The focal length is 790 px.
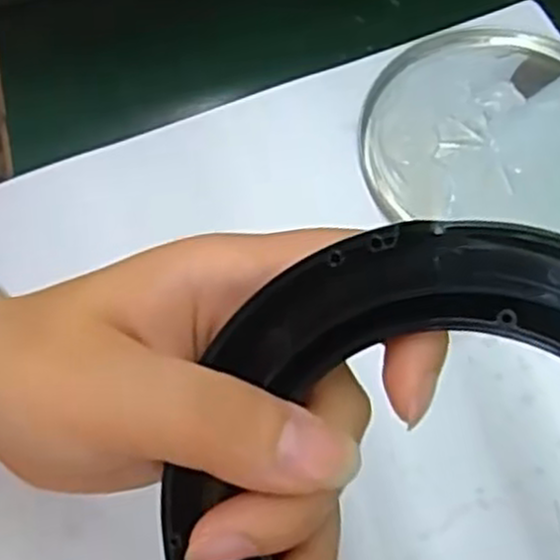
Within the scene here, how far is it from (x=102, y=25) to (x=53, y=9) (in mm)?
31

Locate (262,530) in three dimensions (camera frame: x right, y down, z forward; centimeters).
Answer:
(-0.3, 5.0, 17.1)

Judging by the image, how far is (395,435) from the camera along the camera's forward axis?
32.5 cm

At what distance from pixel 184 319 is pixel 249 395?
0.96 inches

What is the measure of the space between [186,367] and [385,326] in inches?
1.71

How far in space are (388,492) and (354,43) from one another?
221 millimetres

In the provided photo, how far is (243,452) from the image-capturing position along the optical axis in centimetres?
16.6

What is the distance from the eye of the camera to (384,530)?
314mm

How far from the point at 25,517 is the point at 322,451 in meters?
0.198

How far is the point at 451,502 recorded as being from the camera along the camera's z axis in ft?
1.037

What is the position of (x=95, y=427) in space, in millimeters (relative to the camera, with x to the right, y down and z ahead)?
(-38, 30, 173)

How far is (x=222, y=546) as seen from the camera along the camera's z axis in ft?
0.562

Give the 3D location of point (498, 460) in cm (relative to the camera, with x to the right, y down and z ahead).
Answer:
(8.6, 6.9, 32.1)

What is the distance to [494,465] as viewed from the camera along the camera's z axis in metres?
0.320

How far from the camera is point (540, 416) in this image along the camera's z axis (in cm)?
32.4

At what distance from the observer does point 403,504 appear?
31.7cm

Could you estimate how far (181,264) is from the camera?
0.618 feet
